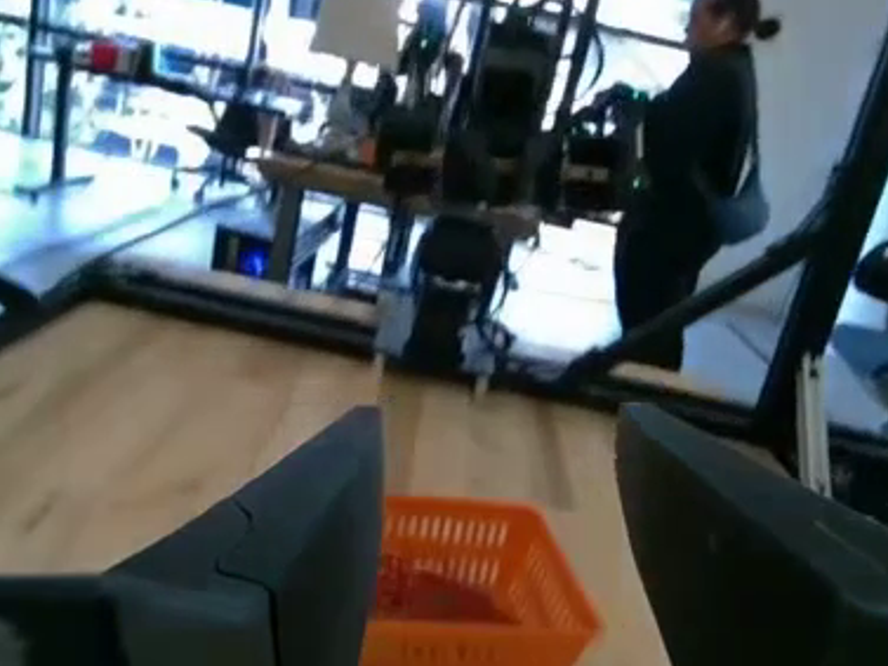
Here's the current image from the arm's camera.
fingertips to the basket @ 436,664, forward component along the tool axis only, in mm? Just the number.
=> 183
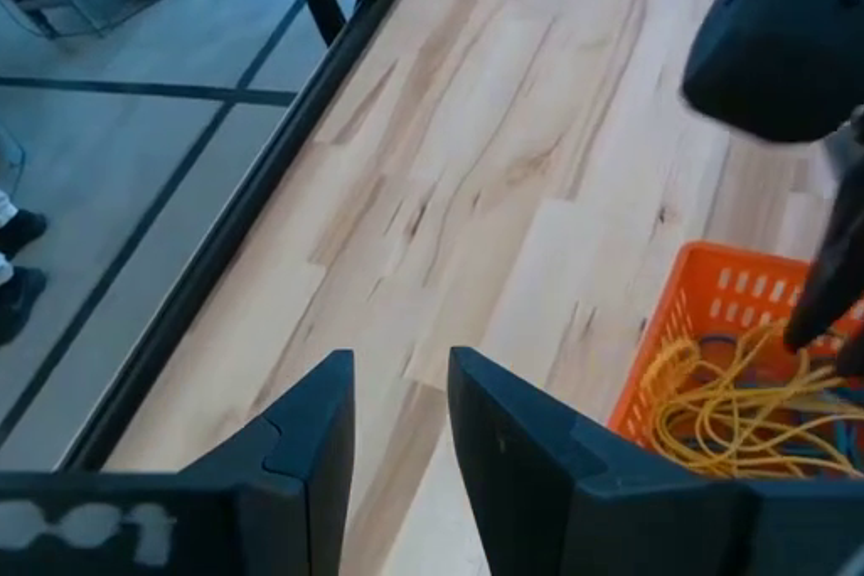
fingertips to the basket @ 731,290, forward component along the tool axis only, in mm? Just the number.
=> 147
